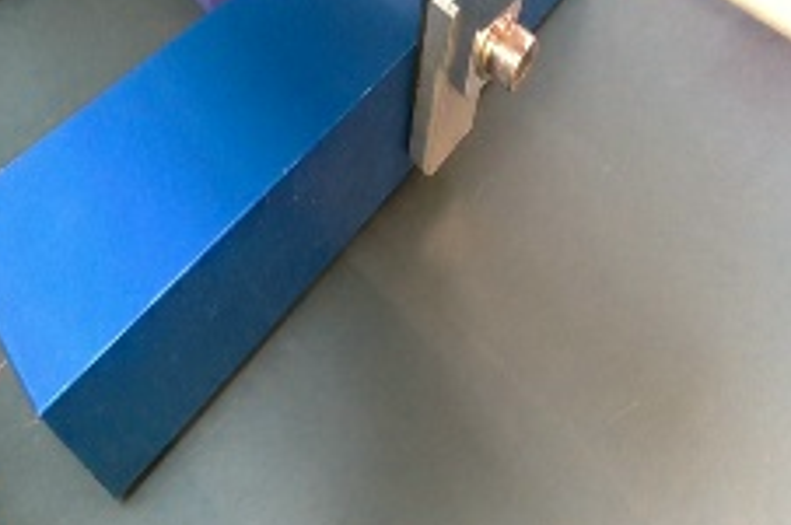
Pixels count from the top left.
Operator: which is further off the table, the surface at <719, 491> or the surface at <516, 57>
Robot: The surface at <516, 57> is higher.
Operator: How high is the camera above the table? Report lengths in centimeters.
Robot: The camera is at 11.7 cm.
